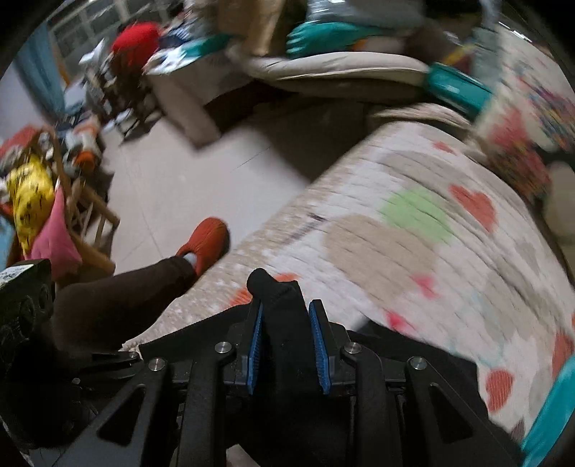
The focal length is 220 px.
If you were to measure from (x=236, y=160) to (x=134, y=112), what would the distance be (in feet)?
4.01

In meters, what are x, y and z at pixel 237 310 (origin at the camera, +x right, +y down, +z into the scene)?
(-0.030, 0.041, 0.137)

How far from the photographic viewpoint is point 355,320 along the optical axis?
0.649 feet

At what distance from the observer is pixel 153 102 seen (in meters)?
1.23

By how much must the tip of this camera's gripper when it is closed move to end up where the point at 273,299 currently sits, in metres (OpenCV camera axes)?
(-0.008, -0.005, 0.003)

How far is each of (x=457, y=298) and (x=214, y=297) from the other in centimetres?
28.5

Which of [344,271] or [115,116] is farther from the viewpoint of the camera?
[115,116]

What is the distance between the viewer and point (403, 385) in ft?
0.20

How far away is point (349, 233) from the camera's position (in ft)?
0.80

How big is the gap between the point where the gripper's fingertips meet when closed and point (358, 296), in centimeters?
10.8

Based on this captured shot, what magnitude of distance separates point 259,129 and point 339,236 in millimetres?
924

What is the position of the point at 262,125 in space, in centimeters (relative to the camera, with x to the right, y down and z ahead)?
(-10.6, -60.3, 97.3)

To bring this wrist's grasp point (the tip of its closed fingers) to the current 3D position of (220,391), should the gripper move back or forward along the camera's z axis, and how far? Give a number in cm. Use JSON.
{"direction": "back", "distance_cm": 7.1}

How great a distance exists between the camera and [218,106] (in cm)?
88.7

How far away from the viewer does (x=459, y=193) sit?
0.782 ft

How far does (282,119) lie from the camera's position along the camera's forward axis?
979mm

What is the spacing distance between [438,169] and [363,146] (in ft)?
0.45

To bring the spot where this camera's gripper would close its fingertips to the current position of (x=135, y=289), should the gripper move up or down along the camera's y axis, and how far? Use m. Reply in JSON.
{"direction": "down", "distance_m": 0.041}

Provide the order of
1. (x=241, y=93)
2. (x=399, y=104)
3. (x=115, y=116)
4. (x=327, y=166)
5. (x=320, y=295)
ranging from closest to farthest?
(x=320, y=295)
(x=399, y=104)
(x=327, y=166)
(x=241, y=93)
(x=115, y=116)

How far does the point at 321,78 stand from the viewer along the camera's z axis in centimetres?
39.7

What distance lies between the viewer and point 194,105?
80.8 cm

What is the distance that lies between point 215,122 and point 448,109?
1.00 metres

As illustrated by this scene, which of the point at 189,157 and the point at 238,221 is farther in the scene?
the point at 189,157

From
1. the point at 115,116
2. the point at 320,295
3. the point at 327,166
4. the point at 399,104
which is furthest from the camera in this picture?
the point at 115,116

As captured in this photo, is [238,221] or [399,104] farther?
[238,221]

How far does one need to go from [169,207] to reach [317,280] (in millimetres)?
794

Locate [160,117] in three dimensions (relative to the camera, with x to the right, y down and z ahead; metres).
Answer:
(-0.974, -1.022, 1.307)
